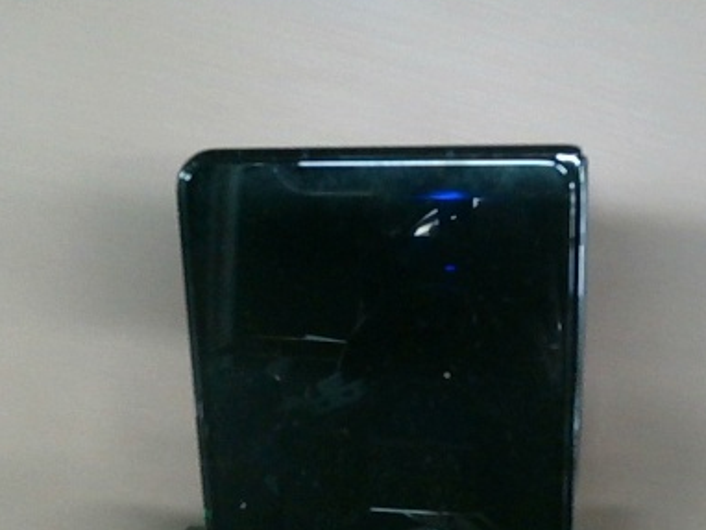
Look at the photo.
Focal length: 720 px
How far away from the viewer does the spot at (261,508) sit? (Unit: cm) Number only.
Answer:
13.7
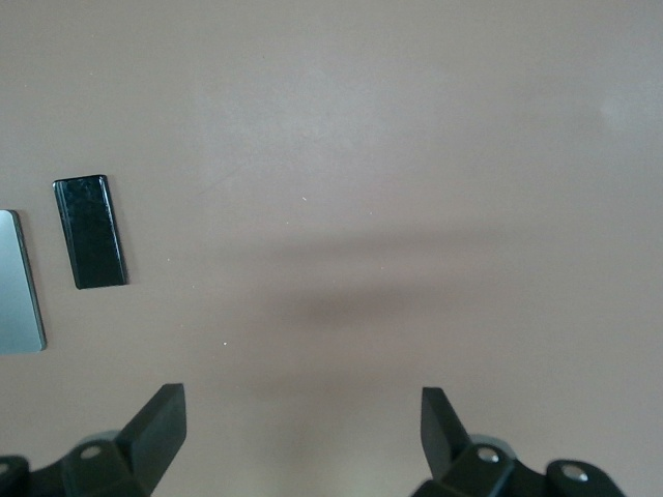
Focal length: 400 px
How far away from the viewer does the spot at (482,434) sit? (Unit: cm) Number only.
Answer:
62.4
